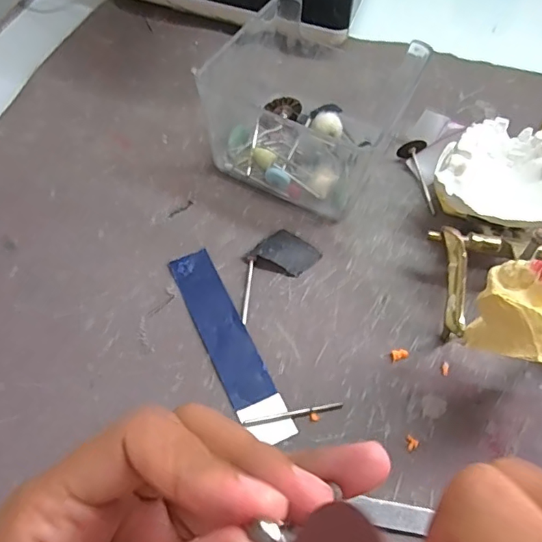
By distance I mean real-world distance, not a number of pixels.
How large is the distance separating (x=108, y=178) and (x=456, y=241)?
188 millimetres

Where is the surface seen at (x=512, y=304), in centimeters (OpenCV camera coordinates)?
(8.6, 1.2, 18.1)

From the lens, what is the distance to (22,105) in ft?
1.014

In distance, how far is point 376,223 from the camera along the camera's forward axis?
28.2 centimetres

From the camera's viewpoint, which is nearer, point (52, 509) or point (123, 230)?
point (52, 509)

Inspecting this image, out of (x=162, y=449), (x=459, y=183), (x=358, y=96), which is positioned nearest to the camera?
(x=162, y=449)

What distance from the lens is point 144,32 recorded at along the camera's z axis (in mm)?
358

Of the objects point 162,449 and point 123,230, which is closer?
point 162,449

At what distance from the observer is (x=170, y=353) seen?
0.232 metres

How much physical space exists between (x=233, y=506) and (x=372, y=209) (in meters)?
0.204

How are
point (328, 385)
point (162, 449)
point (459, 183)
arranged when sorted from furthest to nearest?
1. point (459, 183)
2. point (328, 385)
3. point (162, 449)

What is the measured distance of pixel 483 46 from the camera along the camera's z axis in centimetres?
38.3

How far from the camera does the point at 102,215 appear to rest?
26.9 cm

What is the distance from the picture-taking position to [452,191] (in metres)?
0.255

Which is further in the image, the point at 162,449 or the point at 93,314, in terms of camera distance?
the point at 93,314

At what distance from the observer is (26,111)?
30.8cm

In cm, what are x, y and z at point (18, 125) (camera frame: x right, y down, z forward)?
(-15.0, -8.6, 30.1)

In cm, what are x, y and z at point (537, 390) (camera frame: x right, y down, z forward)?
(12.3, 5.5, 23.4)

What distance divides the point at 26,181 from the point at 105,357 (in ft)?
0.393

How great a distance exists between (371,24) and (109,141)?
215mm

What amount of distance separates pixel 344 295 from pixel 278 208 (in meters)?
0.065

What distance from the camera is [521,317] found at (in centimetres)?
17.8

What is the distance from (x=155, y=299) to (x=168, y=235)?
39 millimetres
